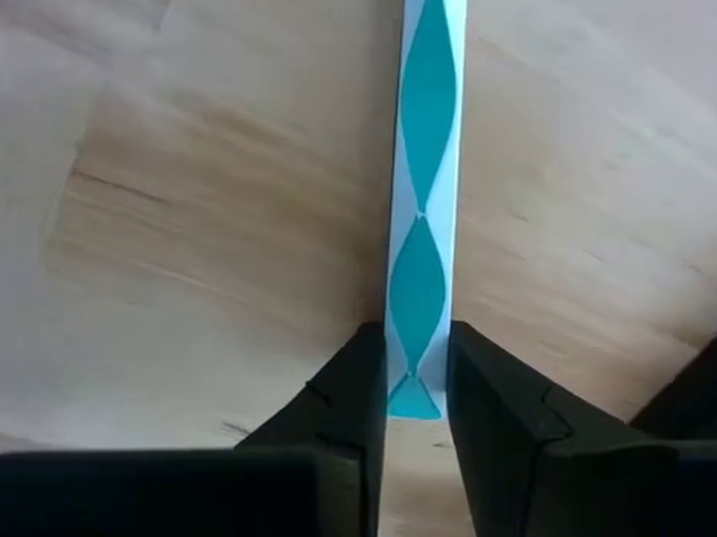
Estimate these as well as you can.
1. distance from camera to the thin white-and-teal strip at x=417, y=178, in centimetres? A rough figure will do. Digits only.
8
2. Give the depth of the spot at x=398, y=318 relative to the camera. [centimetres] A rough figure will do. Digits only.
9
3. Along the viewing direction, how far away is the spot at x=391, y=350, in centimetres? A rough figure will do. Digits only.
9
4. What depth does the camera see the spot at x=105, y=204 at, in centimetres? A rough figure will do. Digits only.
9
